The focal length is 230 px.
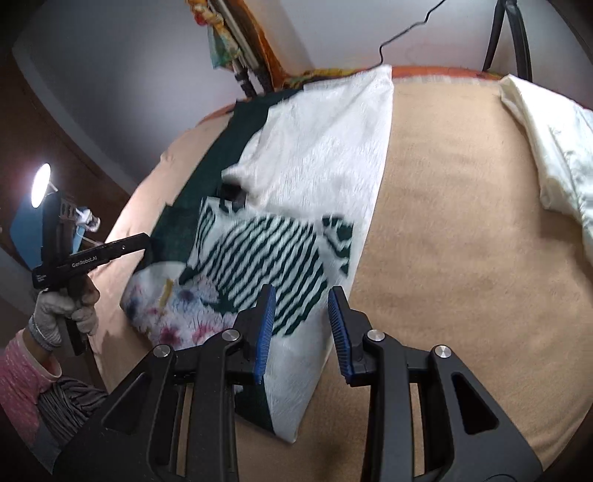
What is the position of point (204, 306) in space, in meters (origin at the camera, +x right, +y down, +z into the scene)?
(-0.075, 0.058, 0.167)

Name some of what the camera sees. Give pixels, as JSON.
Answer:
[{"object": "cream cloth", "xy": [556, 148]}]

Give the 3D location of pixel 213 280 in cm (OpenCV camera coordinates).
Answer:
(-6.9, 3.8, 17.7)

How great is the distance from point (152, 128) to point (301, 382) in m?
1.030

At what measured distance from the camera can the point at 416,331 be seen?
0.108 metres

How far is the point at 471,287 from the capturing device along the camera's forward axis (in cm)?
10.5

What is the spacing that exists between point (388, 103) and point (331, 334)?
25.0cm

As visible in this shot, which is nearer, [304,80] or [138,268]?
[138,268]

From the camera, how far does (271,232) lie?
176 millimetres

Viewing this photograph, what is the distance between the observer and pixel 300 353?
12.7cm

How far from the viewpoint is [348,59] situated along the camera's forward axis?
1.091 feet

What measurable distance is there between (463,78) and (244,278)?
0.405 meters

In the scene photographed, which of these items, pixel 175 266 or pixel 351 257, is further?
pixel 175 266

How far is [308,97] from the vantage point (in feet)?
0.983

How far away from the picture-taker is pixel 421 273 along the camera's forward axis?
0.124m

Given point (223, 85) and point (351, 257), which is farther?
point (223, 85)

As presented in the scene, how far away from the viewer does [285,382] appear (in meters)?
0.119
